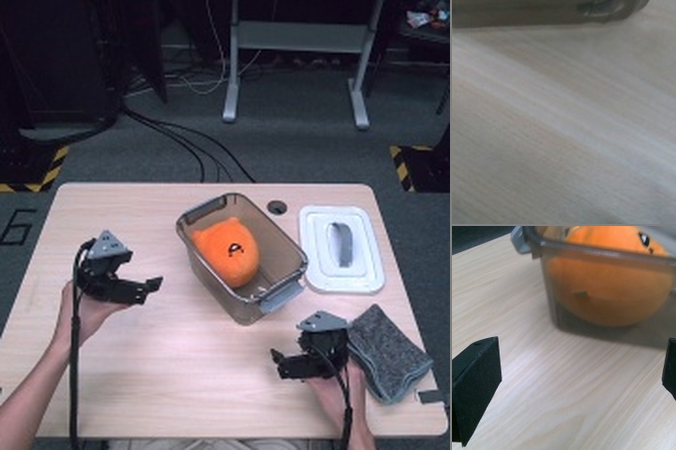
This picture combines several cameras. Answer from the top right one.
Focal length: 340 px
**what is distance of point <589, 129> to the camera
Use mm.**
134 millimetres

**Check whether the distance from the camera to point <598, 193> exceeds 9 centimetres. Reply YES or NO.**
YES

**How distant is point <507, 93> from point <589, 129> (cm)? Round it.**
3 centimetres

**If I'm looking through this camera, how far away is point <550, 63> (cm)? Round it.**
15 centimetres

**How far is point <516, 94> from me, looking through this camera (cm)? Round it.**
14 centimetres

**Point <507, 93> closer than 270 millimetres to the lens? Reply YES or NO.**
YES

